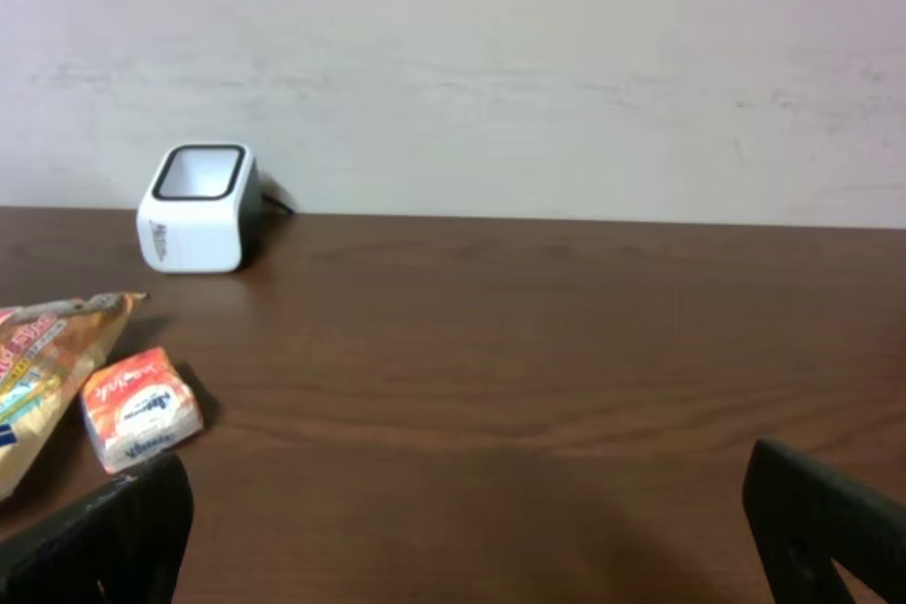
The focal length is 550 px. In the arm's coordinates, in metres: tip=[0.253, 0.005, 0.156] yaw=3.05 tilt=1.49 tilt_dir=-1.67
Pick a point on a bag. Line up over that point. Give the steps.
Bag: at (0, 395)
Going straight down, the gripper lands: below the picture
Error right in the picture ≈ -0.241 m
Error up in the picture ≈ 0.159 m
Picture right, in the arm's axes = (cos(yaw), sin(yaw)) = (cos(3.05), sin(3.05)) = (-0.996, 0.091)
Picture up, in the arm's axes = (-sin(yaw), cos(yaw)) = (-0.091, -0.996)
Move = error right · picture right + error up · picture up = -0.241 · (-0.996, 0.091) + 0.159 · (-0.091, -0.996) = (0.226, -0.180) m
Goal = tip + move = (0.253, 0.005) + (0.226, -0.180) = (0.479, -0.175) m
Distance to move = √(0.226² + (-0.180)²) = 0.289 m
Already lined up (within 0.02 m)? 0.289 ≥ 0.02, so no
